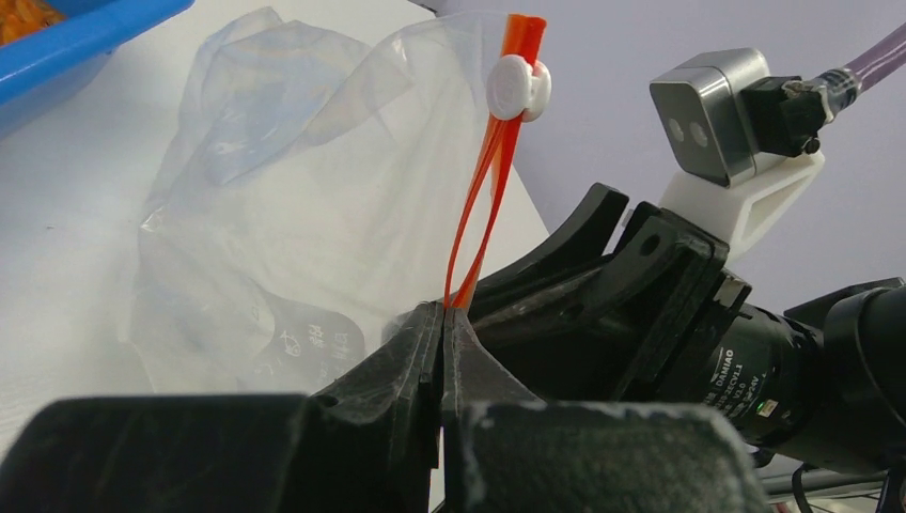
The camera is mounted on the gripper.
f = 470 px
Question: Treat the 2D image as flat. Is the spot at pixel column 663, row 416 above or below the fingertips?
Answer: Below.

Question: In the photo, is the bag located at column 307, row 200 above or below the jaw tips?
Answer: Above.

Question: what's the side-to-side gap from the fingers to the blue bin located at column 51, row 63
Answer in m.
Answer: 0.178 m left.

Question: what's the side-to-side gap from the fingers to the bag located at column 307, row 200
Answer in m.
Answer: 0.140 m left.

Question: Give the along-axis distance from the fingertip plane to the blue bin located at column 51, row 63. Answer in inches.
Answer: 4.5 in.

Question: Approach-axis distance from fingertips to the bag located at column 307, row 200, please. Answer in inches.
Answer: 9.2 in.

